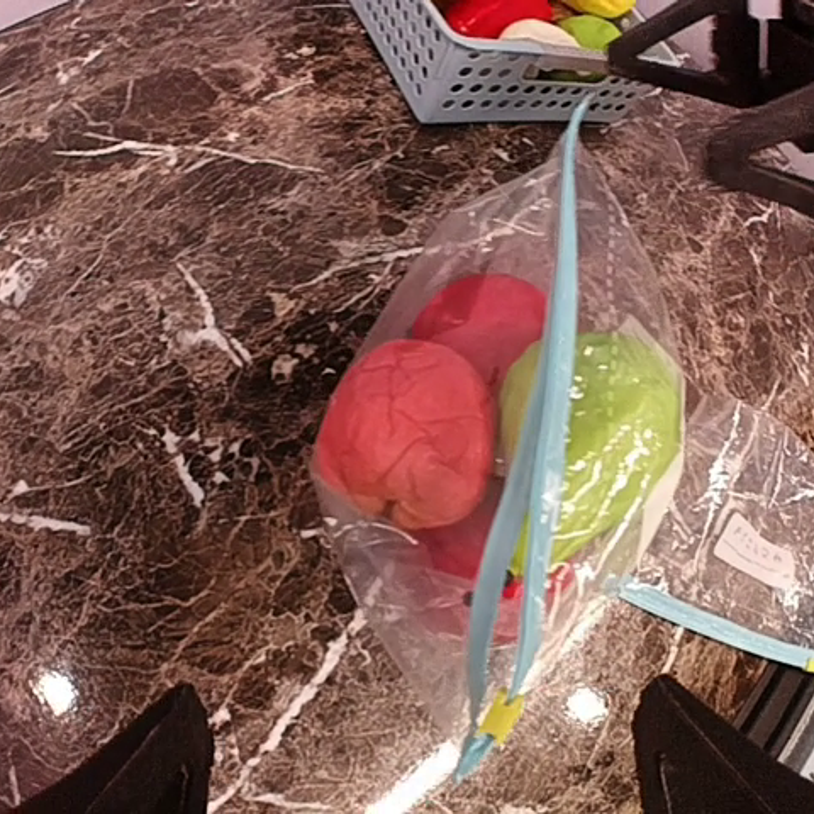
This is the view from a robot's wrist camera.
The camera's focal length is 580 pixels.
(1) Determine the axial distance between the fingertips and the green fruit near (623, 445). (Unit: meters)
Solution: 0.095m
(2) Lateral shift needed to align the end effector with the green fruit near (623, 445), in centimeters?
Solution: 6.4cm to the right
